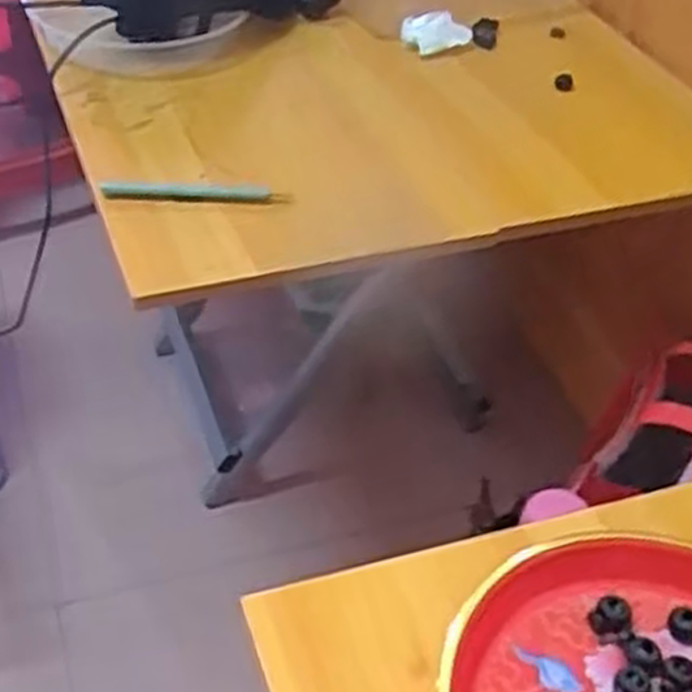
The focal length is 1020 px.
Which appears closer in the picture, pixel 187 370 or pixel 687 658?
pixel 687 658

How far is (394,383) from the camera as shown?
1.234 meters

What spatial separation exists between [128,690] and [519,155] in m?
0.653

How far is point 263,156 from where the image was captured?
0.919m

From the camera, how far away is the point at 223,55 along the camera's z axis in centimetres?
91.0

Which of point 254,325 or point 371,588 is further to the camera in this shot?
point 254,325

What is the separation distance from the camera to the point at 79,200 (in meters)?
1.401

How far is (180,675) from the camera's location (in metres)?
1.050

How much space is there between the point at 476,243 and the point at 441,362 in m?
0.433

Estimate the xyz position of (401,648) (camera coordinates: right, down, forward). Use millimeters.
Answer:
(27, 154, 543)

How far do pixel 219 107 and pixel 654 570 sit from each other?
55.2 cm

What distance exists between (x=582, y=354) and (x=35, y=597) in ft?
2.131

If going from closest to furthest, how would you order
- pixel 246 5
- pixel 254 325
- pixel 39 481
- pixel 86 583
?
pixel 246 5 < pixel 86 583 < pixel 39 481 < pixel 254 325

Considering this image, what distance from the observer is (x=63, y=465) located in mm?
1204

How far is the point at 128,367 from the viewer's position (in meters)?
1.334

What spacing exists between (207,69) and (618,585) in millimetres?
574

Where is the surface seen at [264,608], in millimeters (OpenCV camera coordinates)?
(-44, 137, 551)

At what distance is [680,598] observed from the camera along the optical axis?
0.569 m

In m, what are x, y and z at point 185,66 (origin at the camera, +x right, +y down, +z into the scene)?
(-0.147, -0.255, 0.908)

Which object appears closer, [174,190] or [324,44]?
[174,190]

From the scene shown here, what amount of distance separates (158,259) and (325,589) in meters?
0.356

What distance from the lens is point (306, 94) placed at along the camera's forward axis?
0.942m

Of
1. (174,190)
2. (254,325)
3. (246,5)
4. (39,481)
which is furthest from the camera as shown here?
(254,325)
